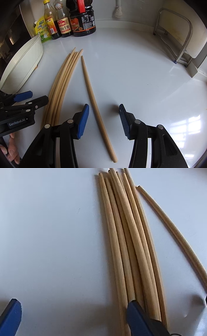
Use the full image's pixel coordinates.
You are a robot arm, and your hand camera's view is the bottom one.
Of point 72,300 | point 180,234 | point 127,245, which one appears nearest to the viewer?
point 72,300

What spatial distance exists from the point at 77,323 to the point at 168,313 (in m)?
0.077

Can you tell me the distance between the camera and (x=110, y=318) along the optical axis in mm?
127

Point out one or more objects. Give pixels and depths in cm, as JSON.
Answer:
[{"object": "single chopstick", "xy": [177, 235], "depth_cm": 17.8}]

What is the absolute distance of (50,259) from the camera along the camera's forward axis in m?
0.135

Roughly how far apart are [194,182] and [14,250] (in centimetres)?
26.6

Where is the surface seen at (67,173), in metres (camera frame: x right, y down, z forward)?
(-0.037, -0.086, 0.181)

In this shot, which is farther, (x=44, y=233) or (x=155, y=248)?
(x=155, y=248)

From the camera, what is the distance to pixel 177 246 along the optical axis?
0.567ft

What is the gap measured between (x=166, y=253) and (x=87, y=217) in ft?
0.267

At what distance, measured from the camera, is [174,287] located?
15.2cm

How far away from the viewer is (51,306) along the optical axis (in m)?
0.120

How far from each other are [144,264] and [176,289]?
42 mm

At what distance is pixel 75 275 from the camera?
135mm

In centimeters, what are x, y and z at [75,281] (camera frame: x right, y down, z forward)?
(-2.1, 2.2, 13.3)

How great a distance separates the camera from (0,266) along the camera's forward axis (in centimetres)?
12.2

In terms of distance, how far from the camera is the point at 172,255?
0.166 m

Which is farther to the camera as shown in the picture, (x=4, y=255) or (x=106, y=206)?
(x=106, y=206)
